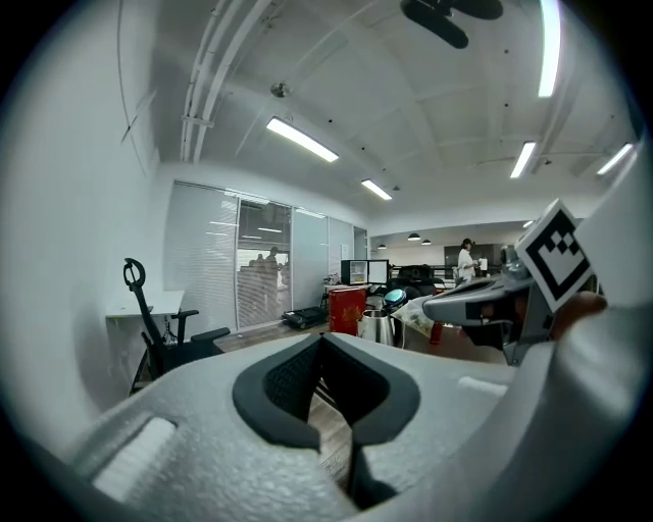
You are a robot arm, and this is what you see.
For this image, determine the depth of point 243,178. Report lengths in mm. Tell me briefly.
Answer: From where the picture was taken, point 243,178 is about 2375 mm away.
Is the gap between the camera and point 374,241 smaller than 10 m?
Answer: Yes
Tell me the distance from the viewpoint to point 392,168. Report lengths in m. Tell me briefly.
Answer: Point 392,168 sits 3.70 m from the camera.
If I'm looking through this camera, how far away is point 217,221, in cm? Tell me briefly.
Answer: The distance from the camera to point 217,221 is 212 cm.
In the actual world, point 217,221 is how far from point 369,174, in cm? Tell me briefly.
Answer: Point 369,174 lies at a distance from point 217,221 of about 367 cm.
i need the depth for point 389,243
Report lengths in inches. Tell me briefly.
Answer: Measured from the camera, point 389,243 is 226 in away.
